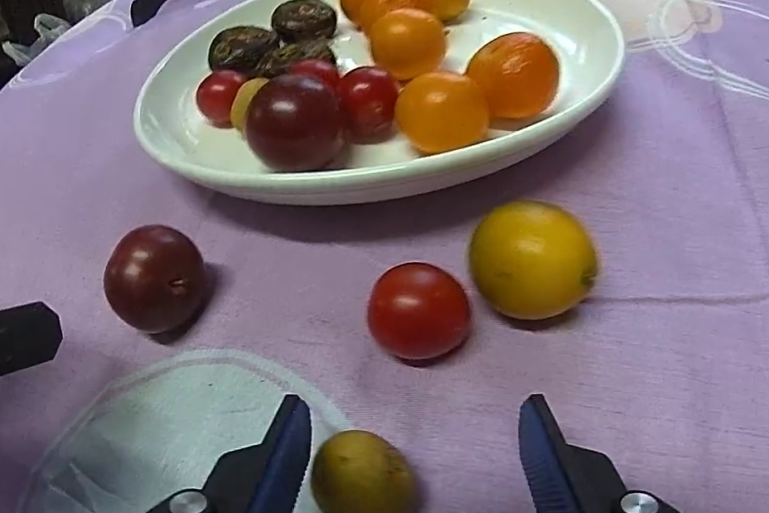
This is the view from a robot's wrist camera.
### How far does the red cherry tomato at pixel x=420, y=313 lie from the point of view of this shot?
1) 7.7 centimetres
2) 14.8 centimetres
2

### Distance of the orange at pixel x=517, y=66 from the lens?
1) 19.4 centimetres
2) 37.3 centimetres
1

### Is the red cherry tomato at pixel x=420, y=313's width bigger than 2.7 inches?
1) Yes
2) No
2

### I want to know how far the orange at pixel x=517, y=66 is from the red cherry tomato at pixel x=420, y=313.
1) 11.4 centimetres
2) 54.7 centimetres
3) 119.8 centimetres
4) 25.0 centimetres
1

